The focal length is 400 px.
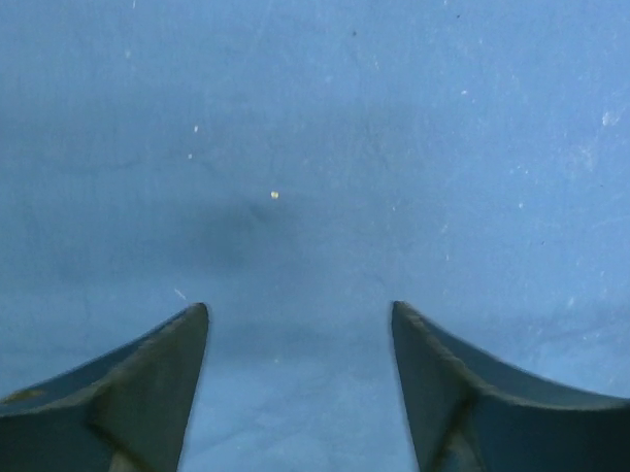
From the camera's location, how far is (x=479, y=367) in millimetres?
84

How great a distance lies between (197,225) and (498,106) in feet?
0.582

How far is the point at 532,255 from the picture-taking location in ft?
0.831

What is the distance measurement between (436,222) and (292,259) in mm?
87

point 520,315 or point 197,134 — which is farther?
point 520,315

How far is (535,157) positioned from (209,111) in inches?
7.41

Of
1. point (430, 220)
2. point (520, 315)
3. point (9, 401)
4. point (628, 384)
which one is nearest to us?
point (9, 401)

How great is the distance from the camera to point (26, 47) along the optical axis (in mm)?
167

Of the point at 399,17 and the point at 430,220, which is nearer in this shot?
the point at 399,17

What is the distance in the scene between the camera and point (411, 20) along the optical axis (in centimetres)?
20.2

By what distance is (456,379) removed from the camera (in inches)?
3.19

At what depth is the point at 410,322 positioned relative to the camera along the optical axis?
11.9 centimetres

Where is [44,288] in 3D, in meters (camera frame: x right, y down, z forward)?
(-0.127, 0.025, 0.189)

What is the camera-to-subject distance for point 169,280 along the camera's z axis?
20.3cm

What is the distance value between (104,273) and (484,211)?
20.9 cm

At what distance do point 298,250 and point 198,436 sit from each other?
127 millimetres

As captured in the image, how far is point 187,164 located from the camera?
192 mm

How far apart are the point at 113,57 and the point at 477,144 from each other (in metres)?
0.189

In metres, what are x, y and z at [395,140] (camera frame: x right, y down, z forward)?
(0.043, -0.051, 0.215)

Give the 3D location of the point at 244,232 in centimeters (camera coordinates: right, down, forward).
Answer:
(-3.6, -0.2, 20.6)

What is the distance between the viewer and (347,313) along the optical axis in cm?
23.3

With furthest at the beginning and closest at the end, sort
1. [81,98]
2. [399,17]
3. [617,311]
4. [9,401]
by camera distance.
[617,311] → [399,17] → [81,98] → [9,401]
